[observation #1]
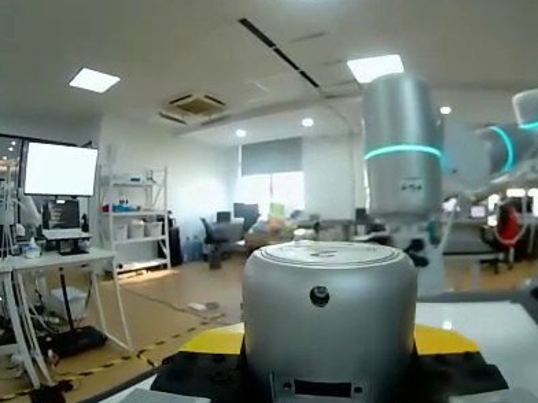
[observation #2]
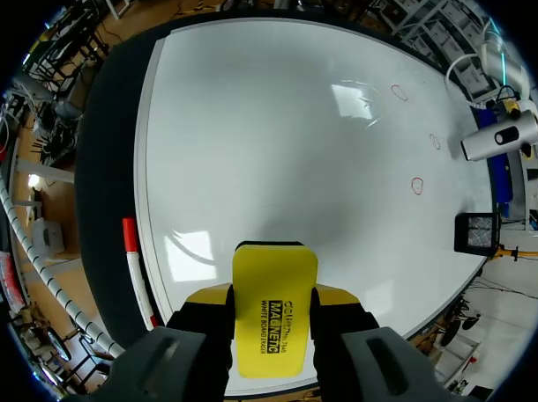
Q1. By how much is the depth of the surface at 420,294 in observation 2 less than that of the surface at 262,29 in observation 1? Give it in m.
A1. 2.16

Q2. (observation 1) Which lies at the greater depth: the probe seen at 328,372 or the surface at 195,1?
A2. surface at 195,1

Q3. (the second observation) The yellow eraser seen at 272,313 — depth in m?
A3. 0.09

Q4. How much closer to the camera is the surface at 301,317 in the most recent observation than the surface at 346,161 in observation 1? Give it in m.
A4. 5.04

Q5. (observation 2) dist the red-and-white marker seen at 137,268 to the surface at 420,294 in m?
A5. 0.40

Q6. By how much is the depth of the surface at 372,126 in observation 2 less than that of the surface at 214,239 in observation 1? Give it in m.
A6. 5.51

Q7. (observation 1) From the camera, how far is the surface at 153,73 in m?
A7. 3.12

